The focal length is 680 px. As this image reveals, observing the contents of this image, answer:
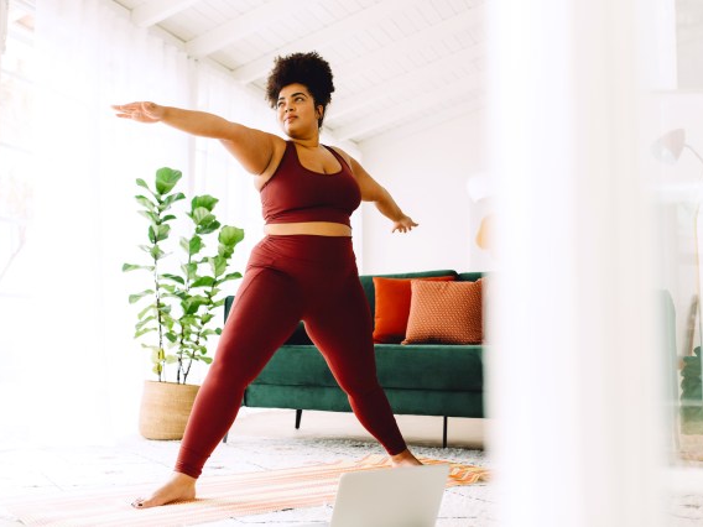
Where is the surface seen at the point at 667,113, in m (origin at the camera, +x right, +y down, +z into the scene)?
(0.20, -0.09, 0.42)

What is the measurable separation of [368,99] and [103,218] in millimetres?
3202

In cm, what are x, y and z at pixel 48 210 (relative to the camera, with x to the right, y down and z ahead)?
(-145, -25, 326)

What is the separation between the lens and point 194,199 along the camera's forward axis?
3634mm

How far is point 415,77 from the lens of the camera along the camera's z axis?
616 centimetres

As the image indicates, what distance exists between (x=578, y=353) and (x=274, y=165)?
1.68m

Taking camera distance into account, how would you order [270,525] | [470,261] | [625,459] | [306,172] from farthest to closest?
[470,261] > [306,172] > [270,525] > [625,459]

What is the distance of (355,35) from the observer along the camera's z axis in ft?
17.4

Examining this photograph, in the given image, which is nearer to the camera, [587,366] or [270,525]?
[587,366]

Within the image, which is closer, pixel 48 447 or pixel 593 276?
pixel 593 276

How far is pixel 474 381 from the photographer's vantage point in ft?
8.94

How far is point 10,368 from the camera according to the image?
6.72 metres

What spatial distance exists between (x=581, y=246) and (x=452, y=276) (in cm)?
338

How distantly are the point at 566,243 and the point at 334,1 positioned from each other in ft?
15.5

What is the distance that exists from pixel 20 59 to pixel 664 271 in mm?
6727

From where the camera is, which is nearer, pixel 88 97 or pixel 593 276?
pixel 593 276

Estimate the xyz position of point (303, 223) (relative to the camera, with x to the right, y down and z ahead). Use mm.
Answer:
(-137, -116, 1951)

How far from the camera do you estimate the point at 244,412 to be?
16.0 ft

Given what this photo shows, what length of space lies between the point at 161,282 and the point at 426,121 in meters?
4.03

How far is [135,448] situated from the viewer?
310 cm

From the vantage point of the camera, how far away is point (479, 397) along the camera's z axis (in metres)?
2.71

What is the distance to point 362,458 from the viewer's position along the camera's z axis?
104 inches

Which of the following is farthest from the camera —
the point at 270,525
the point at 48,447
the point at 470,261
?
the point at 470,261
